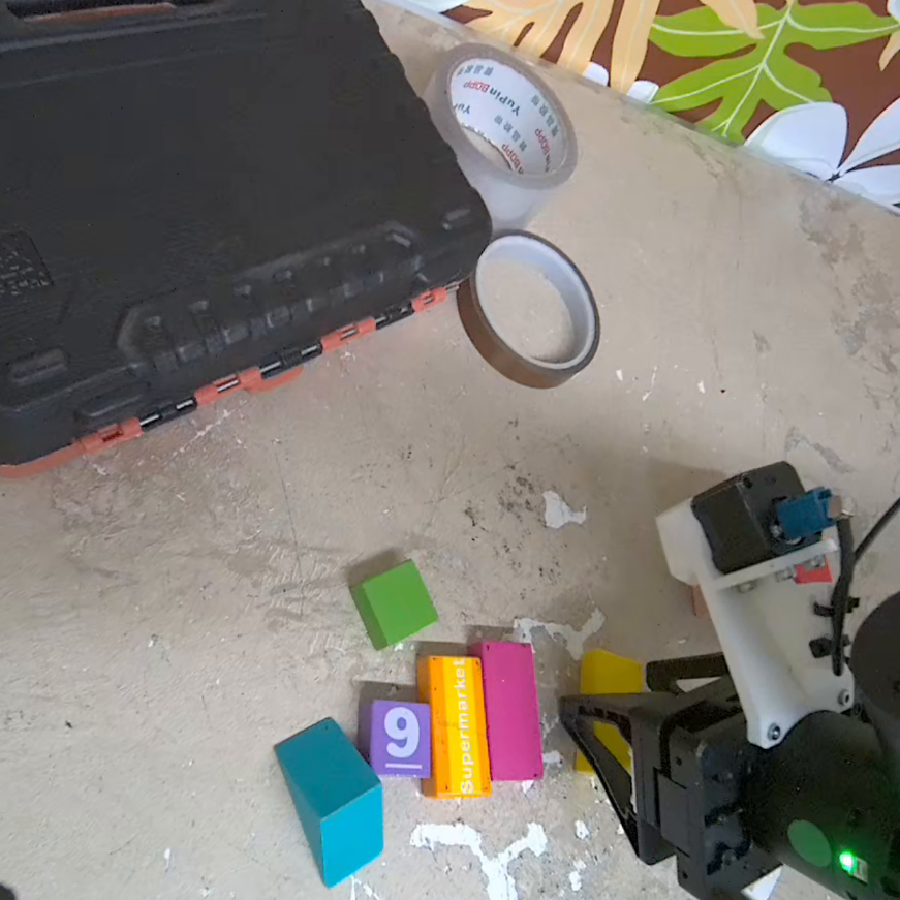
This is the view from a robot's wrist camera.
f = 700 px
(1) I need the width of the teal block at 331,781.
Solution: 0.034 metres
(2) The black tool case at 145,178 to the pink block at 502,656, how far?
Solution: 0.251 metres
